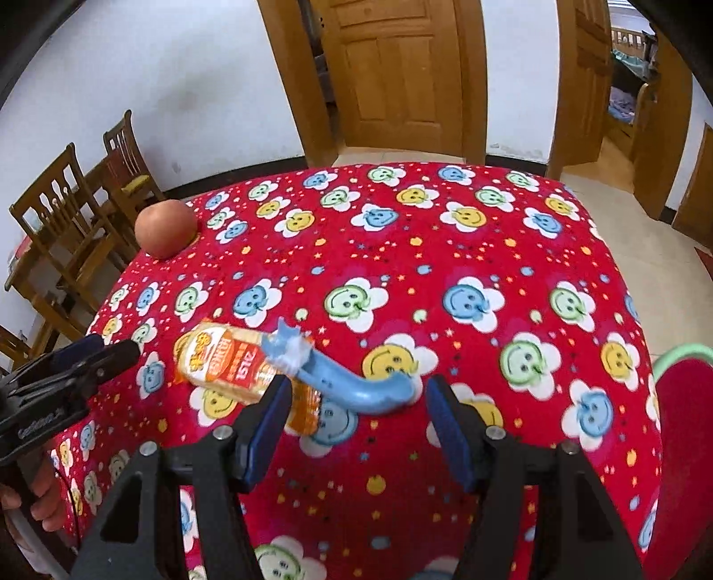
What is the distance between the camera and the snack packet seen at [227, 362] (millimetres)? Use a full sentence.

Measured from the camera, the snack packet seen at [227, 362] is 136 millimetres away.

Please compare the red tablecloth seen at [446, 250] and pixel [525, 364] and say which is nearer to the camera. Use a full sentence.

Between the red tablecloth seen at [446, 250] and pixel [525, 364], the one that comes first in depth is pixel [525, 364].

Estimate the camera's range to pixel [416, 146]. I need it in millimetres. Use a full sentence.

Relative to the camera, pixel [416, 146] sits at a depth of 1393 millimetres.

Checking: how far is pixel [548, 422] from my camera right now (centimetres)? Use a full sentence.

From where the picture was taken, pixel [548, 422] is about 10.5 centimetres away.

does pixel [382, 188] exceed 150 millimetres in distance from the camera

yes

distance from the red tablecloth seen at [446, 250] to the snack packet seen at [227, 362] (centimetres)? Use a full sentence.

The Euclidean distance from the red tablecloth seen at [446, 250] to the snack packet seen at [227, 362] measures 15.8 centimetres.

